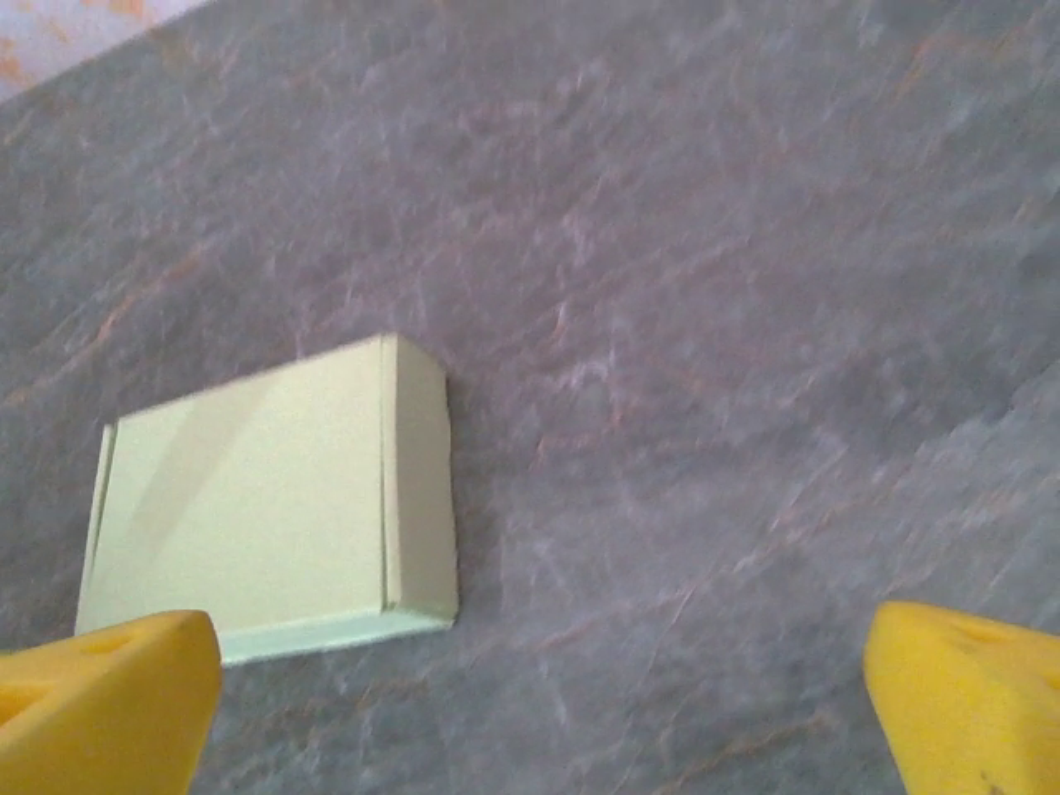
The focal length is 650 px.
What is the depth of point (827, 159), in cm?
24.9
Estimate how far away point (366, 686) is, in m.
0.244
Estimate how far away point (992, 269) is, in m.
0.213
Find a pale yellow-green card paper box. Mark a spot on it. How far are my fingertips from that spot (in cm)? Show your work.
Where the fingertips would meet: pixel (539, 635), depth ≈ 9.3 cm
Pale yellow-green card paper box: pixel (277, 501), depth ≈ 23.7 cm
Ahead = object depth − fingertip depth = 23.7 − 9.3 = 14.4 cm
Right of the fingertips ≈ -9.6 cm
Down from the fingertips ≈ 0.5 cm
Total distance = √(ahead² + right² + down²) = √(14.4² + (-9.6)² + 0.5²) = 17.3 cm
